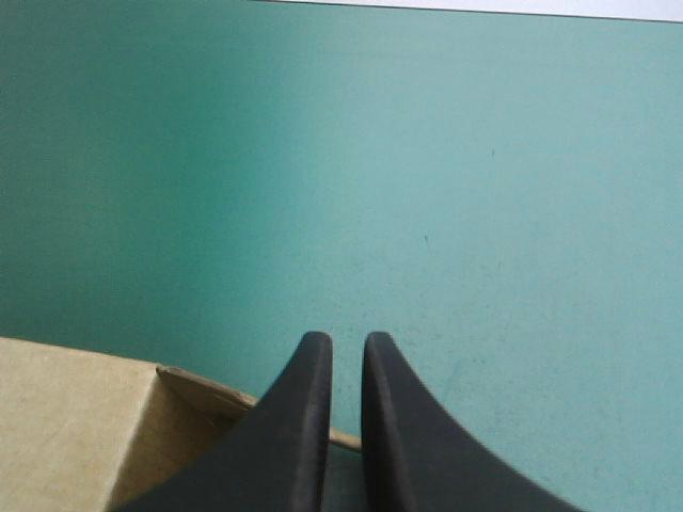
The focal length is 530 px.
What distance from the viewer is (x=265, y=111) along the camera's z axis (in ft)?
1.406

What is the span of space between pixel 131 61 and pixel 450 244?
0.313 metres

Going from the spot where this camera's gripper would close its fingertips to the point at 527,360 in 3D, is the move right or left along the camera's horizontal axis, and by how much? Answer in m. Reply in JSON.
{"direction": "right", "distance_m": 0.119}

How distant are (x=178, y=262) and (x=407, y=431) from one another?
32.6cm

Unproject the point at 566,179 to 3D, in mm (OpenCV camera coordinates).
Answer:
(165, -38, 388)

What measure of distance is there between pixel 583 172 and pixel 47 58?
45.3cm

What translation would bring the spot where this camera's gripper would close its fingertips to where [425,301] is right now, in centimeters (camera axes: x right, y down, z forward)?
(5.6, 1.6, 23.5)

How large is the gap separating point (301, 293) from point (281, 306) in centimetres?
1.6

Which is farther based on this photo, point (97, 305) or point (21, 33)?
point (21, 33)

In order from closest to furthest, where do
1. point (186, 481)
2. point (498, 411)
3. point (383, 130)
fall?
1. point (186, 481)
2. point (498, 411)
3. point (383, 130)

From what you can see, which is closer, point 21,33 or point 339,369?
point 339,369

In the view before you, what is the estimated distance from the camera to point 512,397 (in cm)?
33.1

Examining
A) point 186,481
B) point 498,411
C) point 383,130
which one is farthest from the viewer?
point 383,130

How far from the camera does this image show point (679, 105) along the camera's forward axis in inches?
16.04

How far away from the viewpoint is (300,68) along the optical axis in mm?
445

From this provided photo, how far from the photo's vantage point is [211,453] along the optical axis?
7.2 cm

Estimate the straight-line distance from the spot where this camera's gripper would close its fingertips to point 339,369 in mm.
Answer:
228

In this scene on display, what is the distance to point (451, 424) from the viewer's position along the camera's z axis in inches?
3.25

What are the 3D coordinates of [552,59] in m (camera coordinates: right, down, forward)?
(0.173, -0.140, 0.433)

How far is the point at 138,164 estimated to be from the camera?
41.5 cm

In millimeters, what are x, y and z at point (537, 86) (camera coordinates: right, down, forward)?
(157, -115, 423)

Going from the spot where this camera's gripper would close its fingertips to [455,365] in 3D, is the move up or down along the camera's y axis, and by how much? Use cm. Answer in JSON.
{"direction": "down", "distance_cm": 5.4}

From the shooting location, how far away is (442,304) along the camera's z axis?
35.7 centimetres

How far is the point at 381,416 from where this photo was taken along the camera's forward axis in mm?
86

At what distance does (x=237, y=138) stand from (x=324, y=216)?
100mm

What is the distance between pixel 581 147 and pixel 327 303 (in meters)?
0.223

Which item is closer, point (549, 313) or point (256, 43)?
point (549, 313)
